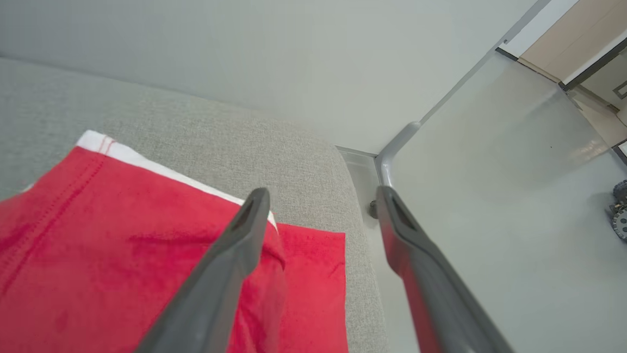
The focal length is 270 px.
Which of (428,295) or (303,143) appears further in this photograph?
(303,143)

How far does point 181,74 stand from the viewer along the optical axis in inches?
21.76

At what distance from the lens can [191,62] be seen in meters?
0.54

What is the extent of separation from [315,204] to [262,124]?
131 millimetres

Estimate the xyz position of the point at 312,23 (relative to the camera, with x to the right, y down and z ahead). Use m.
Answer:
(-0.001, -0.287, 0.495)

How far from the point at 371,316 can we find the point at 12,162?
0.33 m

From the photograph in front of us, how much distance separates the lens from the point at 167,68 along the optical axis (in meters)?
0.54

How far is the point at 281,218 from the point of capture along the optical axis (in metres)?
0.27

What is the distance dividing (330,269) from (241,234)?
7.13 inches

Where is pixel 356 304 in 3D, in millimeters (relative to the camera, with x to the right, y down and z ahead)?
(42, 123, 257)

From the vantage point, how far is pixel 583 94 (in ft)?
8.51

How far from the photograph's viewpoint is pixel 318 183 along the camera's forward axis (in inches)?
13.09

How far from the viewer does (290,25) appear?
0.49m

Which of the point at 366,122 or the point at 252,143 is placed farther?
the point at 366,122

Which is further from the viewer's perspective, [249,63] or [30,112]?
[249,63]

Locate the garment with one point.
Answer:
(100, 251)

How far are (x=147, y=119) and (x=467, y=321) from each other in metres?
0.31

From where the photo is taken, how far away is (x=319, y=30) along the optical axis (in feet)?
1.66
